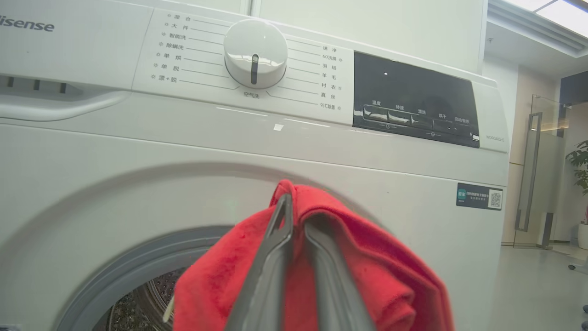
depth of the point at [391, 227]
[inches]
9.2 in
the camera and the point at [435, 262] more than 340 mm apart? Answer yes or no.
no
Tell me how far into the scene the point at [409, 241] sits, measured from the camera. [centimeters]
23.9 cm
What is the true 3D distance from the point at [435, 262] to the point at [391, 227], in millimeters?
73 mm
